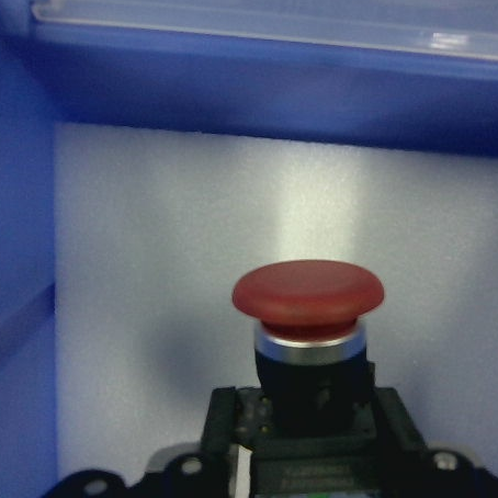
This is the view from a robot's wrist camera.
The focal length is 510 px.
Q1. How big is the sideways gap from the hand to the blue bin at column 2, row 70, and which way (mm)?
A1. Left by 75 mm

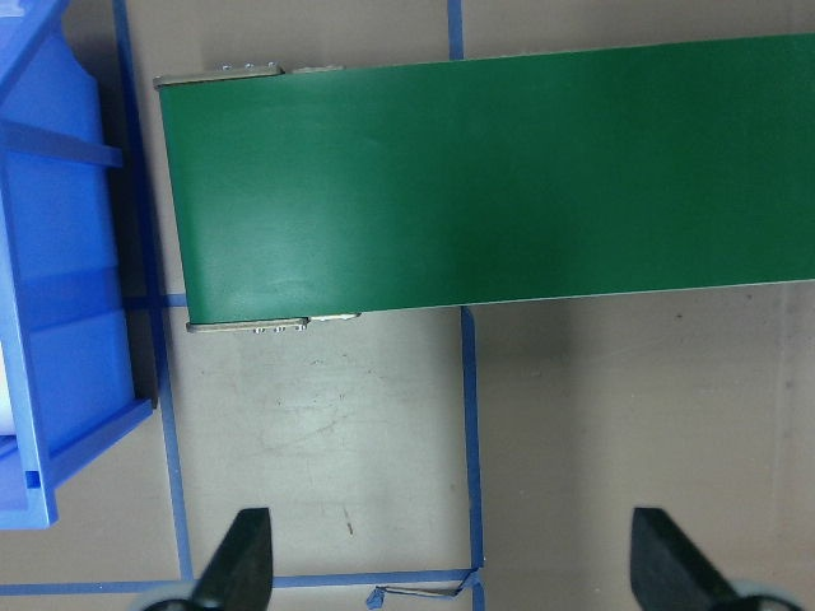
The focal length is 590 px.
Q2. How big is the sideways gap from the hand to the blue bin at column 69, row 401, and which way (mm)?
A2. Left by 231 mm

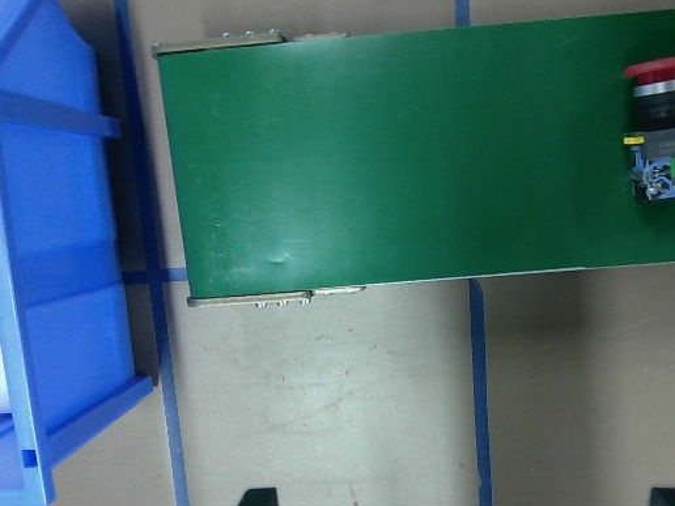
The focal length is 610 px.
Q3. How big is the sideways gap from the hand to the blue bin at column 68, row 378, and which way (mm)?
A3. Left by 233 mm

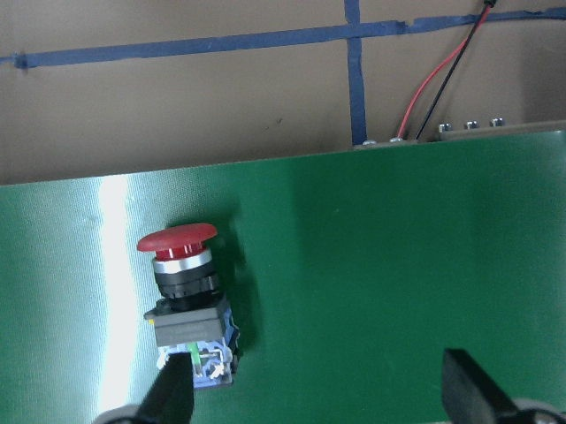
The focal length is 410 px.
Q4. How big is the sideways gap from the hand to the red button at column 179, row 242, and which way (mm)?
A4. Left by 64 mm

